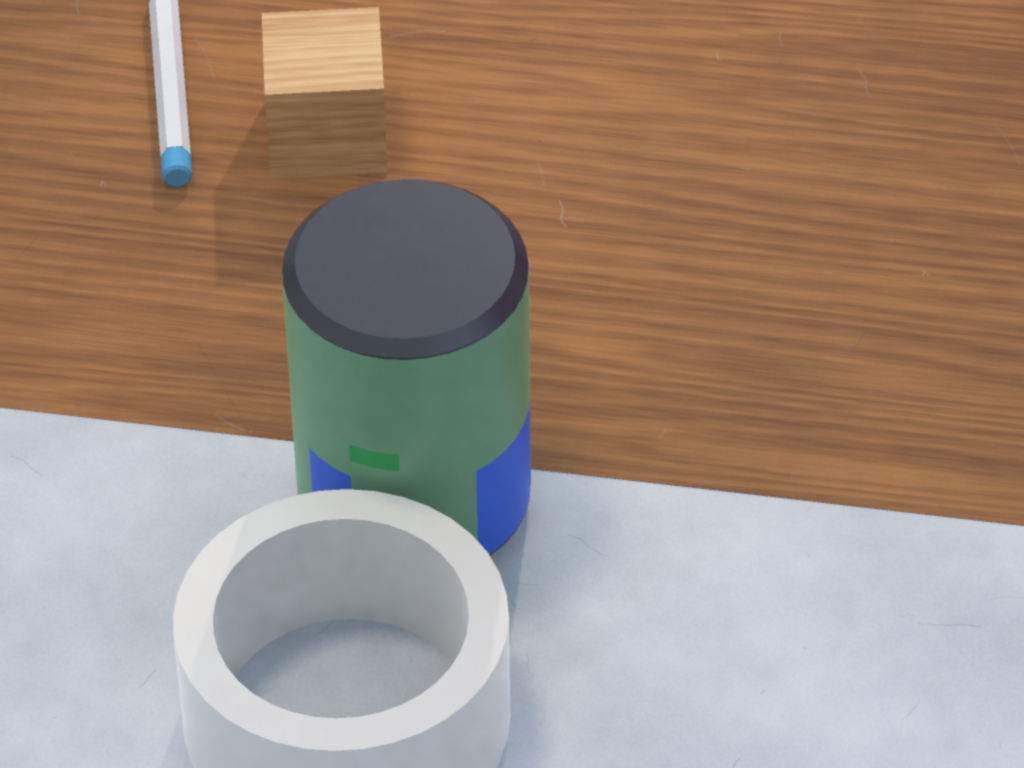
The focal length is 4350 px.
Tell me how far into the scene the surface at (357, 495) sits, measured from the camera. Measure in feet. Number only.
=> 4.3
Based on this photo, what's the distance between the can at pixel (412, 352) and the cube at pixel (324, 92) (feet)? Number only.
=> 0.6
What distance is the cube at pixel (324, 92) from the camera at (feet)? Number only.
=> 4.8
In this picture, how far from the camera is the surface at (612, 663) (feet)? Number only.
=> 4.4
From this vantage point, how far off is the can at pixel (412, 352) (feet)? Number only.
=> 4.2
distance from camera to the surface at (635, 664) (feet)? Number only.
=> 4.4
